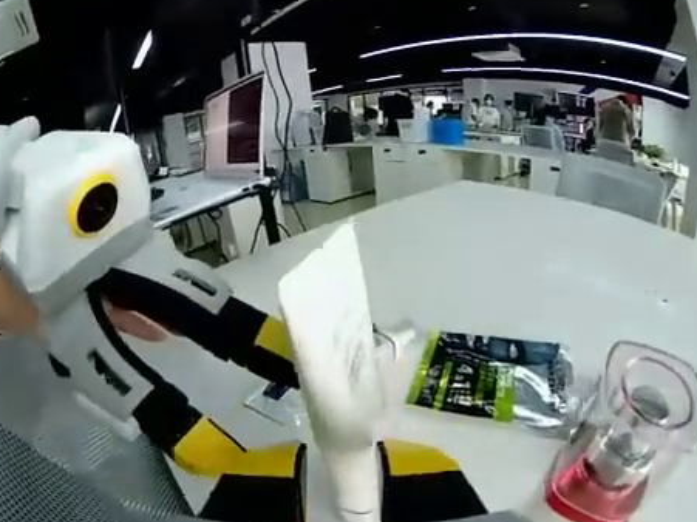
Looking at this photo, what's the depth of point 368,84? No need to be exact. Use a full sentence.
=> The depth of point 368,84 is 5.2 meters.
Order point 543,309 and point 336,133 by distance to the camera: which is closest? Use a full sentence.
=> Out of point 543,309 and point 336,133, closest to the camera is point 543,309.
Tell me the distance between point 336,133 and point 122,504. No need to be exact. Use a full sentence.
=> Point 122,504 lies at a distance from point 336,133 of about 3.7 meters.
Which one's further back, point 122,504 or point 325,209? Use a full sentence.
=> Out of point 122,504 and point 325,209, the one further from the camera is point 325,209.
Estimate the real-world distance between point 374,68 and point 368,84. No need to be exact. Use a full sentence.
=> Between point 374,68 and point 368,84, the distance is 0.3 meters.
